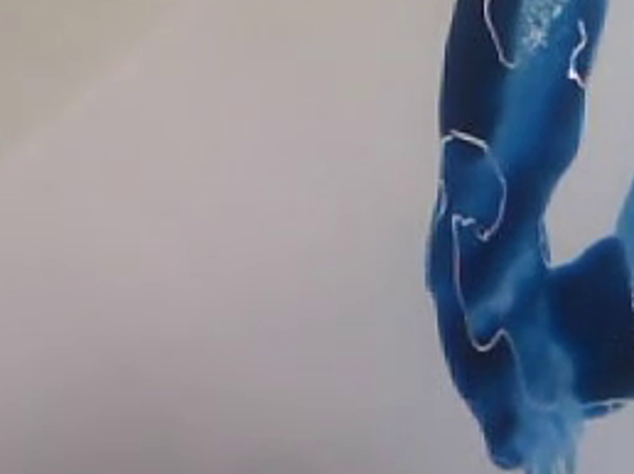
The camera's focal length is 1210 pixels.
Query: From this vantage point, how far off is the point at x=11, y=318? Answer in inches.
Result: roughly 5.3in
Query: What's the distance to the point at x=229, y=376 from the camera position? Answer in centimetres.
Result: roughly 14.4cm
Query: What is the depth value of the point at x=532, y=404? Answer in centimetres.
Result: roughly 16.2cm
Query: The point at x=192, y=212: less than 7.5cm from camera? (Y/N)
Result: N
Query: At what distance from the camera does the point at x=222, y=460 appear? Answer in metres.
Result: roughly 0.140m
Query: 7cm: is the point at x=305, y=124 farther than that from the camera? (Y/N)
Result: Y
